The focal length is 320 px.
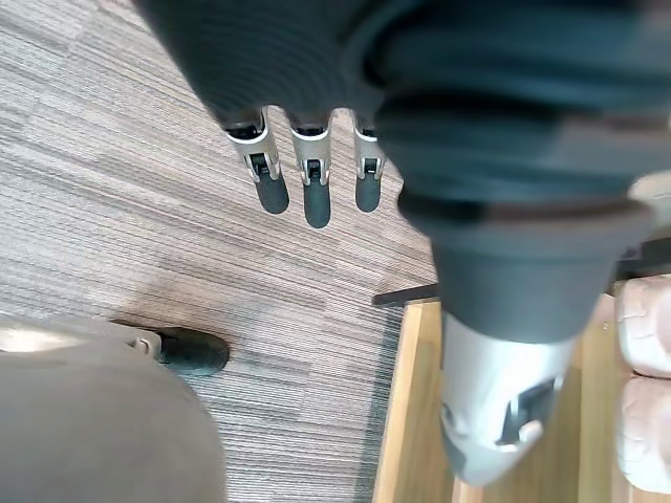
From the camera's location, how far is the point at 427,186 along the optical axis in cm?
6.6

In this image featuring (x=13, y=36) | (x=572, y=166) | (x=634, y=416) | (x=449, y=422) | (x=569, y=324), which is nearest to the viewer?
(x=572, y=166)

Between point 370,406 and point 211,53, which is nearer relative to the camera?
point 211,53

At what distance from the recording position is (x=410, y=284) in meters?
0.72

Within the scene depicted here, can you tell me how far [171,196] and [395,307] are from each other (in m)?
0.45

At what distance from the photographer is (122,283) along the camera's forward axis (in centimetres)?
49.5

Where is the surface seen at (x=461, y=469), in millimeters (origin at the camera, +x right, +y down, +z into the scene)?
(39, 69, 104)

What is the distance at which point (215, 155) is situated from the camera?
581mm

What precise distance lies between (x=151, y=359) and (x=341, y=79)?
0.21 metres

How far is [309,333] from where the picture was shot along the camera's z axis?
60.7 centimetres

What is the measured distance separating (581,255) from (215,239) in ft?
1.87

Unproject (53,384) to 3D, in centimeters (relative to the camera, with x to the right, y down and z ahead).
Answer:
(-11.9, 5.1, 12.9)

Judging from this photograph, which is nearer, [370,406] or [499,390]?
[499,390]

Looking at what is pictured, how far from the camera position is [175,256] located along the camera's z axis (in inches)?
20.91

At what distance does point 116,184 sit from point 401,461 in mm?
648

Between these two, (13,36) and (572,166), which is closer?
(572,166)

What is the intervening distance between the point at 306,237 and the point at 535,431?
568mm

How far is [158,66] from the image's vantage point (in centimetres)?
56.4

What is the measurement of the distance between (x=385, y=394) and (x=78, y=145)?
699 millimetres

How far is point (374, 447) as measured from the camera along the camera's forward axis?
2.054 ft

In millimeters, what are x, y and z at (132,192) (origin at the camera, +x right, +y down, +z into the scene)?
(-345, -112, 518)

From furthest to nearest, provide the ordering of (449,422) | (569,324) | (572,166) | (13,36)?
1. (13,36)
2. (449,422)
3. (569,324)
4. (572,166)

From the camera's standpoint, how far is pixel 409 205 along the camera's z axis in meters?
0.07
